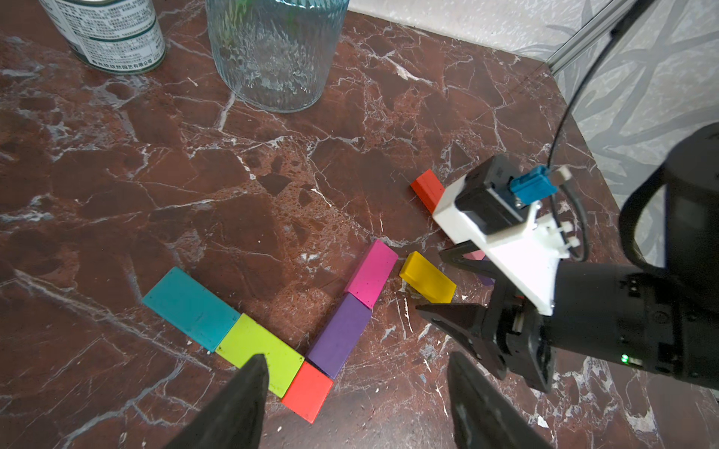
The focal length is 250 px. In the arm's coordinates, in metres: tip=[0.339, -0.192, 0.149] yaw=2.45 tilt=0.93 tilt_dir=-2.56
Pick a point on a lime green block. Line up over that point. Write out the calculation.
Lime green block: pixel (248, 340)
Going straight down, the gripper lands at: (300, 351)
Offset right in the image ≈ -0.040 m
Offset up in the image ≈ 0.007 m
Image right, in the arm's axes = (cos(yaw), sin(yaw)) = (cos(2.45), sin(2.45)) = (-0.770, 0.638)
Image up, in the arm's axes = (-sin(yaw), cos(yaw)) = (-0.638, -0.770)
Move = offset right × image right + offset up × image up = -0.040 × (-0.770, 0.638) + 0.007 × (-0.638, -0.770) = (0.026, -0.031) m
New position = tip + move = (0.339, -0.192) + (0.026, -0.031) = (0.365, -0.223) m
Length of the move = √(0.026² + (-0.031)²) = 0.040 m
Lined up already (within 0.02 m)? 0.040 ≥ 0.02, so no
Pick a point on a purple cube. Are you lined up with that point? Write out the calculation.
Purple cube: pixel (330, 350)
Going straight down, the gripper lands at: (300, 351)
Offset right in the image ≈ 0.024 m
Offset up in the image ≈ 0.001 m
Image right, in the arm's axes = (cos(yaw), sin(yaw)) = (cos(2.45), sin(2.45)) = (-0.770, 0.638)
Image up, in the arm's axes = (-sin(yaw), cos(yaw)) = (-0.638, -0.770)
Move = offset right × image right + offset up × image up = 0.024 × (-0.770, 0.638) + 0.001 × (-0.638, -0.770) = (-0.019, 0.015) m
New position = tip + move = (0.339, -0.192) + (-0.019, 0.015) = (0.320, -0.177) m
Length of the move = √((-0.019)² + 0.015²) = 0.024 m
Lined up (within 0.02 m)? 0.024 ≥ 0.02, so no
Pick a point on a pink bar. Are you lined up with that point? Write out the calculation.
Pink bar: pixel (368, 279)
Going straight down, the gripper lands at: (300, 351)
Offset right in the image ≈ 0.059 m
Offset up in the image ≈ 0.057 m
Image right, in the arm's axes = (cos(yaw), sin(yaw)) = (cos(2.45), sin(2.45)) = (-0.770, 0.638)
Image up, in the arm's axes = (-sin(yaw), cos(yaw)) = (-0.638, -0.770)
Move = offset right × image right + offset up × image up = 0.059 × (-0.770, 0.638) + 0.057 × (-0.638, -0.770) = (-0.082, -0.006) m
New position = tip + move = (0.339, -0.192) + (-0.082, -0.006) = (0.257, -0.198) m
Length of the move = √((-0.082)² + (-0.006)²) = 0.082 m
Lined up (within 0.02 m)? 0.082 ≥ 0.02, so no
